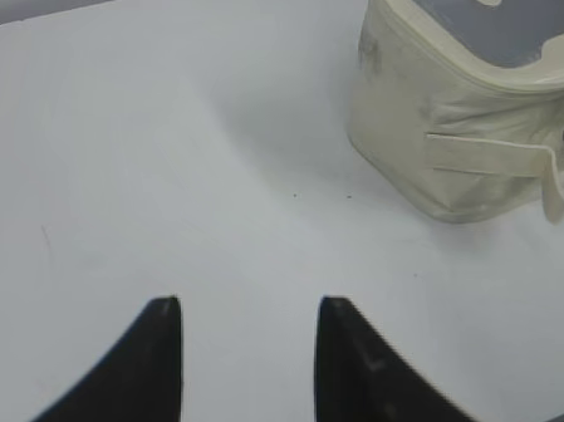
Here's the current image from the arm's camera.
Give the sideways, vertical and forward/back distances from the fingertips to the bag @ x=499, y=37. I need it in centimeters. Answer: 15.5 centimeters to the right, 1.6 centimeters up, 27.9 centimeters forward
